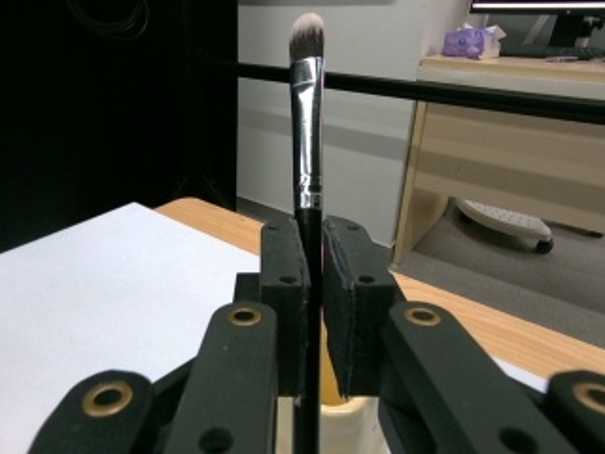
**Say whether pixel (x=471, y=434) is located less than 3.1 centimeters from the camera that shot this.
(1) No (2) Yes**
1

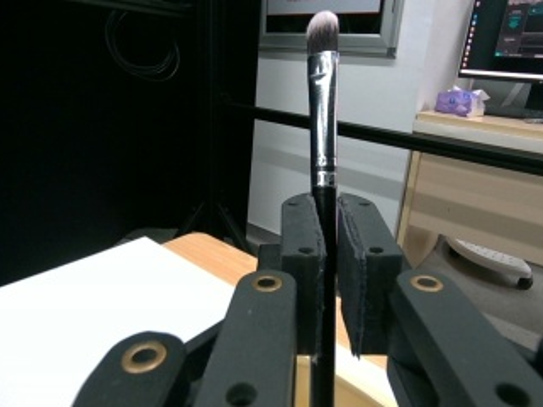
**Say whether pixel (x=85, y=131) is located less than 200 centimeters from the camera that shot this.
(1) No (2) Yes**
2

